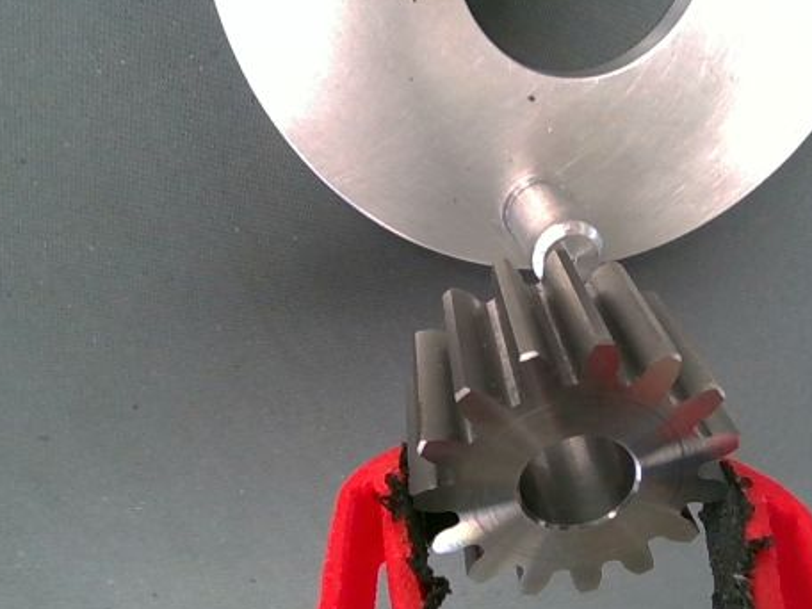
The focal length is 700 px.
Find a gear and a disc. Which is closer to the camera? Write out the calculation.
Gear: pixel (568, 424), depth ≈ 8.1 cm
Disc: pixel (367, 59), depth ≈ 12.9 cm
Compare the depths: 8.1 < 12.9
Answer: gear
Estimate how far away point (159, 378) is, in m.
0.16
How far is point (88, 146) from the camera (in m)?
0.13
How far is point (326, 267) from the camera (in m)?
0.16
